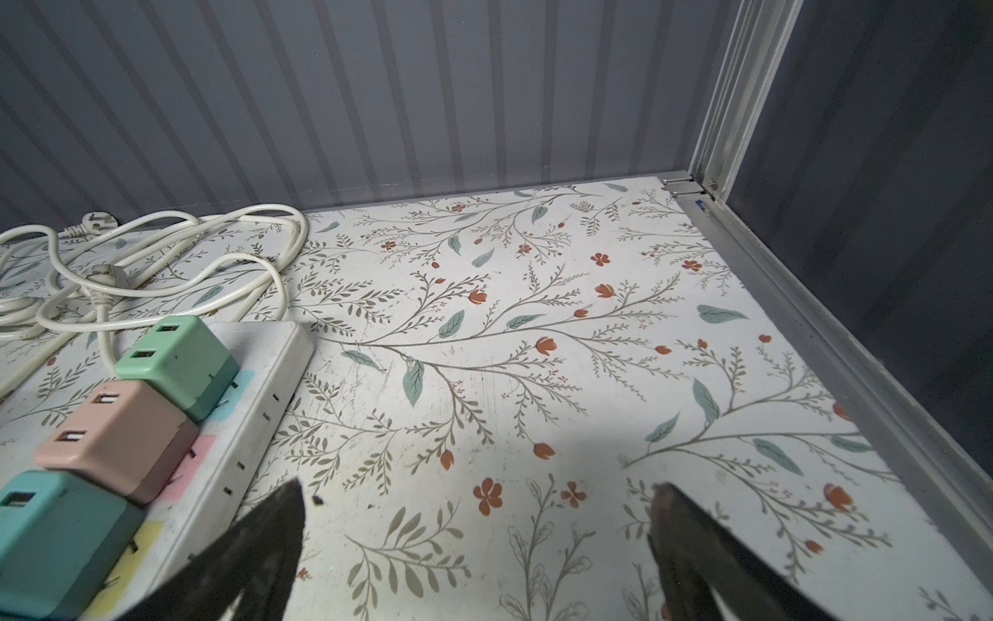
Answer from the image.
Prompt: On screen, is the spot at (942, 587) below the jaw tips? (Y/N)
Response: Y.

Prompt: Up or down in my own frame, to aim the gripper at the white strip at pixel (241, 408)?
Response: In the end effector's frame, pointing straight at the white strip at pixel (241, 408) requires the gripper to move down.

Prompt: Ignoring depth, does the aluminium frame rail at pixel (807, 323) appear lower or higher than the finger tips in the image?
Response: In the image, the aluminium frame rail at pixel (807, 323) appears higher than the finger tips.

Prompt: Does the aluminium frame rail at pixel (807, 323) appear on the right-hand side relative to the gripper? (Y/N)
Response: Y

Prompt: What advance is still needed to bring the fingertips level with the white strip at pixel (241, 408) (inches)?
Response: That'd be 4 inches.

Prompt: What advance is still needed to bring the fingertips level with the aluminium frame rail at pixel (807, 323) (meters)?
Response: The aluminium frame rail at pixel (807, 323) is 0.16 meters ahead.

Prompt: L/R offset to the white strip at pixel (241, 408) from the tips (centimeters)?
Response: Something like 14 centimeters to the left.

